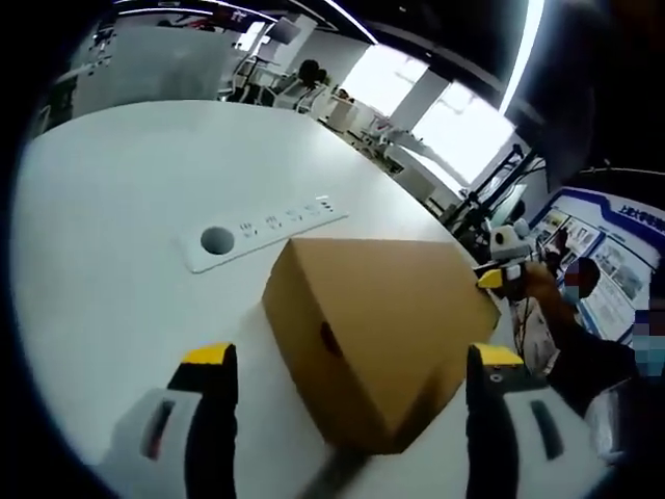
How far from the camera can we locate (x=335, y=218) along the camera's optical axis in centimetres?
37.5

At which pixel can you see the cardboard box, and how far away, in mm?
(374, 322), 138 mm

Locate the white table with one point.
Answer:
(114,260)

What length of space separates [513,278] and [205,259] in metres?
0.451

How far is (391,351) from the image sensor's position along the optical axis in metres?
0.127

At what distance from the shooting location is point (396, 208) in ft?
1.900

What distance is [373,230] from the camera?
0.423 m

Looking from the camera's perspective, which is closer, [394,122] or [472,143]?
[472,143]

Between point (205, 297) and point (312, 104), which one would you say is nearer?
point (205, 297)

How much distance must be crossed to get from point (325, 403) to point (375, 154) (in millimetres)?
4568

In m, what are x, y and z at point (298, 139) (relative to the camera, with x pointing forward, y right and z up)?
(0.562, -0.141, 0.322)

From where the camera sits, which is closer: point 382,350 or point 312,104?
point 382,350

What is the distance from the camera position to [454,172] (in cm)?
399.0

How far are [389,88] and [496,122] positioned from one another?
2.467 metres

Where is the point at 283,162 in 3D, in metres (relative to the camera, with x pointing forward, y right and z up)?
(0.417, -0.135, 0.185)

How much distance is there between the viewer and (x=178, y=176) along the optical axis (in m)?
0.233

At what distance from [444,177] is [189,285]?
291.9cm

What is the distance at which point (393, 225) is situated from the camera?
0.490 m

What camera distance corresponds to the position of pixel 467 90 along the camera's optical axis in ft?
10.490
